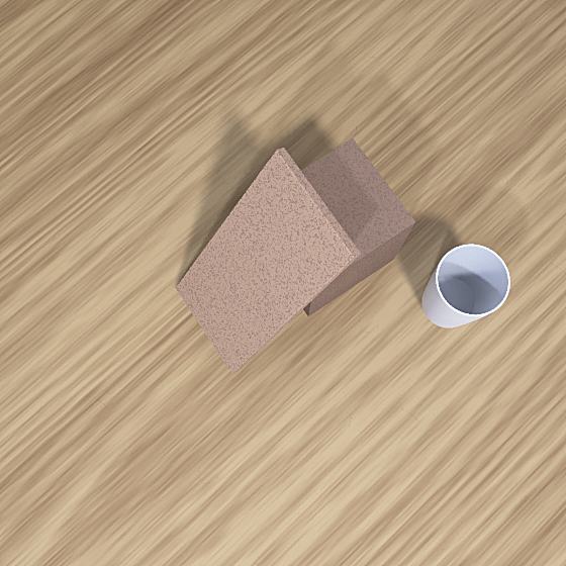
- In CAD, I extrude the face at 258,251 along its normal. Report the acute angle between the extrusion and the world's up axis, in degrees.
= 55
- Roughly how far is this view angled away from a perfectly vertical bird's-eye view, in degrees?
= 13
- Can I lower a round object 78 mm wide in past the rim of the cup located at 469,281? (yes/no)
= No.
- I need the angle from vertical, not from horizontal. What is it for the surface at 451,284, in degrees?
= 90
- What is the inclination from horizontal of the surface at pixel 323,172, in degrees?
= 0
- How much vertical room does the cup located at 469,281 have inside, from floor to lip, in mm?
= 70
